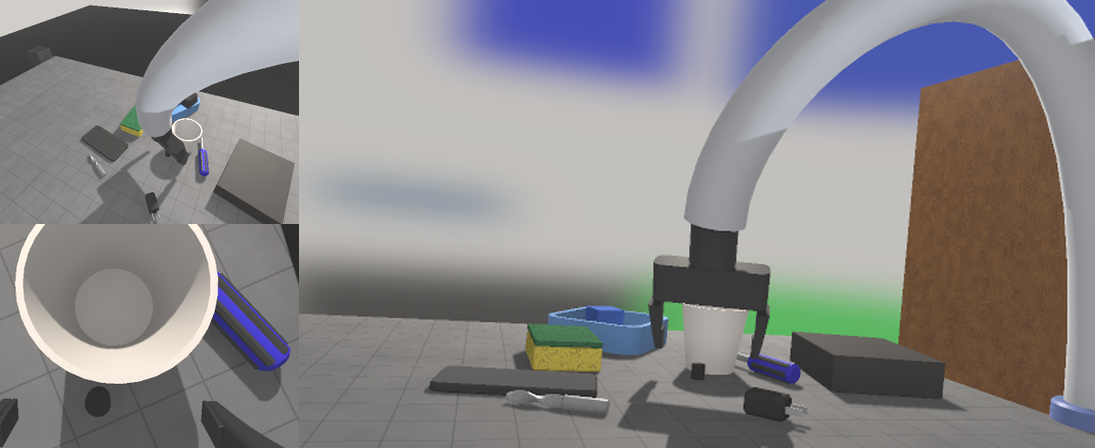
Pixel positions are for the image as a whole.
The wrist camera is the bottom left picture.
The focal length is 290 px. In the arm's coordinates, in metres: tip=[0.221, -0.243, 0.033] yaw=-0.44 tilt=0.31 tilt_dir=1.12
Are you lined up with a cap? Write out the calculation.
Cap: at (97, 401)
Where the gripper would land: (109, 404)
Offset right in the picture ≈ -0.007 m
Offset up in the picture ≈ 0.001 m
Picture right, in the arm's axes = (cos(yaw), sin(yaw)) = (cos(-0.44), sin(-0.44)) = (0.905, -0.426)
Picture up, in the arm's axes = (-sin(yaw), cos(yaw)) = (0.426, 0.905)
Move = offset right × picture right + offset up × picture up = -0.007 × (0.905, -0.426) + 0.001 × (0.426, 0.905) = (-0.006, 0.004) m
Goal = tip + move = (0.221, -0.243) + (-0.006, 0.004) = (0.215, -0.239) m
Distance to move = √((-0.006)² + 0.004²) = 0.007 m
Lined up (within 0.02 m)? 0.007 < 0.02, so yes
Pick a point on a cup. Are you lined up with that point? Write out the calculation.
Cup: at (116, 284)
Where the gripper would land: (109, 404)
Offset right in the picture ≈ 0.003 m
Offset up in the picture ≈ 0.073 m
Picture right, in the arm's axes = (cos(yaw), sin(yaw)) = (cos(-0.44), sin(-0.44)) = (0.905, -0.426)
Picture up, in the arm's axes = (-sin(yaw), cos(yaw)) = (0.426, 0.905)
Move = offset right × picture right + offset up × picture up = 0.003 × (0.905, -0.426) + 0.073 × (0.426, 0.905) = (0.034, 0.065) m
Goal = tip + move = (0.221, -0.243) + (0.034, 0.065) = (0.255, -0.178) m
Distance to move = √(0.034² + 0.065²) = 0.073 m
Lined up (within 0.02 m)? 0.073 ≥ 0.02, so no
